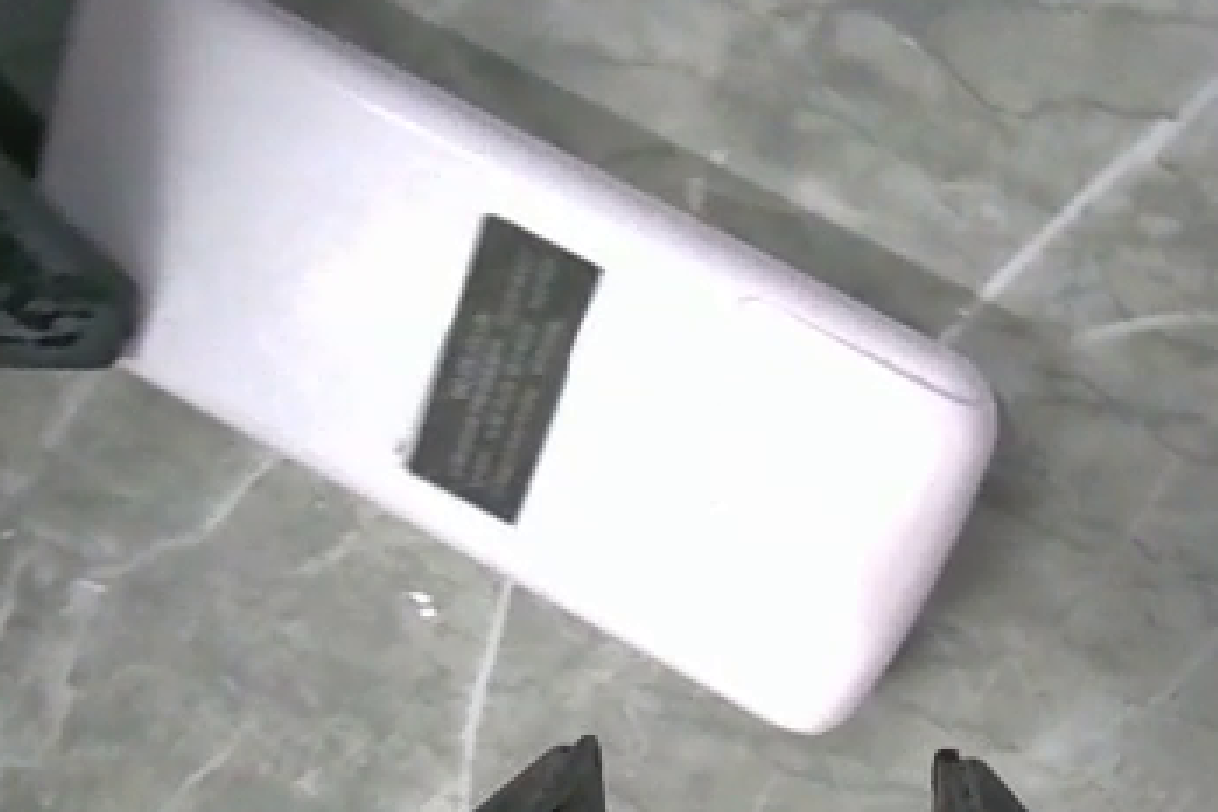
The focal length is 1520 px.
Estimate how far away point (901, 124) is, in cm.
19.3
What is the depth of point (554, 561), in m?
0.200
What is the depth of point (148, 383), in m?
0.211
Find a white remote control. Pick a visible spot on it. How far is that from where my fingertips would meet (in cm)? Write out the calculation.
Where the fingertips would meet: pixel (763, 782), depth ≈ 14.9 cm
White remote control: pixel (593, 390), depth ≈ 19.3 cm
Forward = object depth - fingertip depth = 19.3 - 14.9 = 4.4 cm
Right of the fingertips ≈ -2.3 cm
Down from the fingertips ≈ -4.4 cm
Total distance = √(forward² + right² + down²) = √(4.4² + (-2.3)² + (-4.4)²) = 6.6 cm
